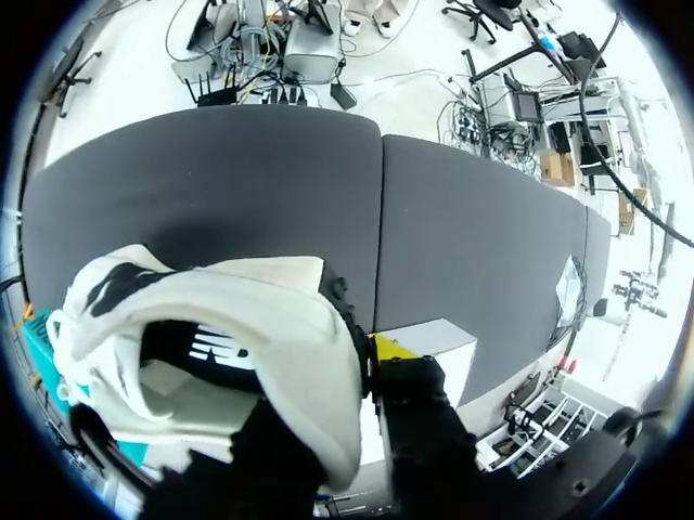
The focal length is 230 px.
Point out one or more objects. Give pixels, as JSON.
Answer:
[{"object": "shoe", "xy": [217, 337]}]

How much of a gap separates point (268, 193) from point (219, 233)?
3.74 inches

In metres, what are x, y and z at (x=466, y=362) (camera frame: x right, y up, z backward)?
(0.210, -0.196, -0.346)

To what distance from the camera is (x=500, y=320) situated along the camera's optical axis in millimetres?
502

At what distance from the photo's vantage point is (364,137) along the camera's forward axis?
0.337 meters

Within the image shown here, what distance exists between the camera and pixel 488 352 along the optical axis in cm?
51.4

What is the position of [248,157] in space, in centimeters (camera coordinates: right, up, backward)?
(-15.3, 14.5, -29.3)

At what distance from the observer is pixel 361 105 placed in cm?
105.0

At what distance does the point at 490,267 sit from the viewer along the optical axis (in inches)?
17.94

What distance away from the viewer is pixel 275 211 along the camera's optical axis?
1.042ft

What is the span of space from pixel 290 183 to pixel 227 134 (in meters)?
0.133

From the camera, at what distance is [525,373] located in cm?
205.6

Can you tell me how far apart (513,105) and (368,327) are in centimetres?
162.2

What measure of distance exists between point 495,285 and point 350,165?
42.7 cm

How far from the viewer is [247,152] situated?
291 mm

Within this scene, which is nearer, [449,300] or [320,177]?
[320,177]

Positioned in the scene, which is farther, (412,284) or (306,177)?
(412,284)

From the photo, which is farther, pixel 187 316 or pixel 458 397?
pixel 458 397
